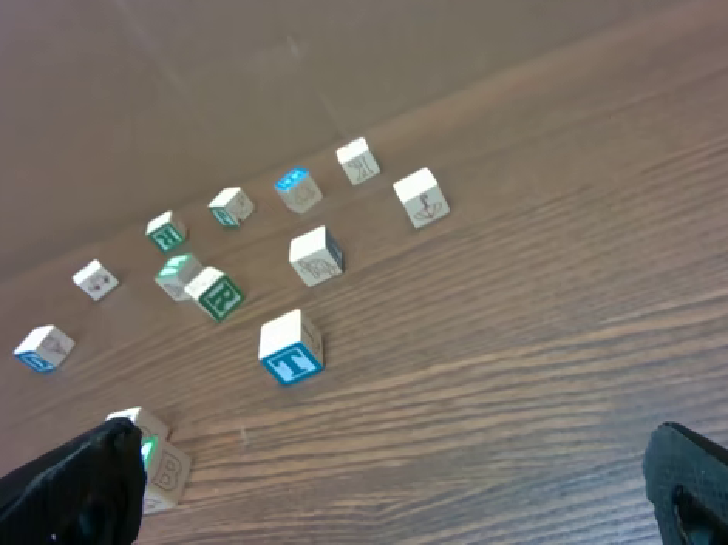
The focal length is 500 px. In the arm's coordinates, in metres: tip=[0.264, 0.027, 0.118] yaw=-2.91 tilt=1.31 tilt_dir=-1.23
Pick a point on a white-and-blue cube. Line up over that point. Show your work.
White-and-blue cube: pixel (295, 187)
Spot straight below the gripper: below the picture
Offset right in the picture ≈ -0.163 m
Offset up in the picture ≈ 0.357 m
Picture right, in the arm's axes = (cos(yaw), sin(yaw)) = (cos(-2.91), sin(-2.91)) = (-0.973, -0.230)
Picture up, in the arm's axes = (-sin(yaw), cos(yaw)) = (0.230, -0.973)
Move = offset right · picture right + offset up · picture up = -0.163 · (-0.973, -0.230) + 0.357 · (0.230, -0.973) = (0.241, -0.310) m
New position = tip + move = (0.264, 0.027) + (0.241, -0.310) = (0.505, -0.283) m
Length of the move = √(0.241² + (-0.310)²) = 0.393 m
Lined up already (within 0.02 m)? 0.393 ≥ 0.02, so no
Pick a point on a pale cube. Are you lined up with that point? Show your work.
Pale cube: pixel (316, 253)
Spot straight below the gripper: below the picture
Offset right in the picture ≈ -0.121 m
Offset up in the picture ≈ 0.236 m
Picture right, in the arm's axes = (cos(yaw), sin(yaw)) = (cos(-2.91), sin(-2.91)) = (-0.973, -0.230)
Picture up, in the arm's axes = (-sin(yaw), cos(yaw)) = (0.230, -0.973)
Move = offset right · picture right + offset up · picture up = -0.121 · (-0.973, -0.230) + 0.236 · (0.230, -0.973) = (0.172, -0.202) m
New position = tip + move = (0.264, 0.027) + (0.172, -0.202) = (0.436, -0.175) m
Length of the move = √(0.172² + (-0.202)²) = 0.265 m
Lined up (within 0.02 m)? 0.265 ≥ 0.02, so no
